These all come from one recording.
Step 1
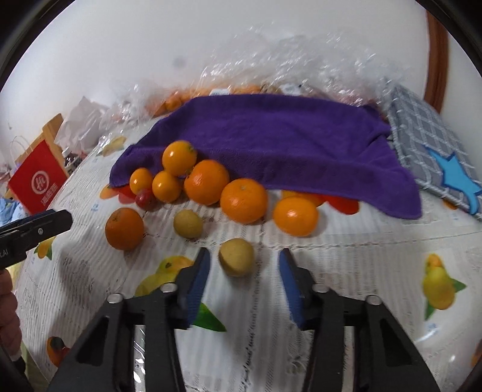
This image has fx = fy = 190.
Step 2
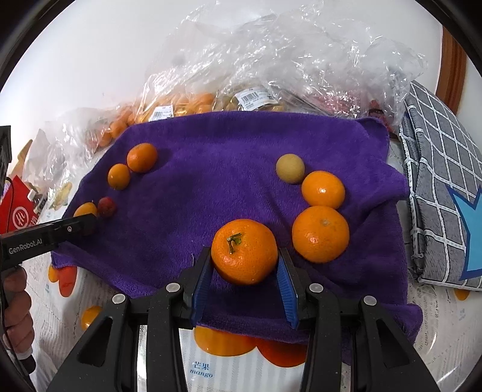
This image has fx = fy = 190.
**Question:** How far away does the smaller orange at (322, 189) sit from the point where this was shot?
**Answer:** ~130 millimeters

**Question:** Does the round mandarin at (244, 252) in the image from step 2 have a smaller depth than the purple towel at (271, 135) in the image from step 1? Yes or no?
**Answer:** Yes

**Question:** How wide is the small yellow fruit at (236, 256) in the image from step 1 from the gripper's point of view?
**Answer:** ~25 millimeters

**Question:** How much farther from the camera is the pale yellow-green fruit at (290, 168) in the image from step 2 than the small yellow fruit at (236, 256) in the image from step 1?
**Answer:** 33 millimeters

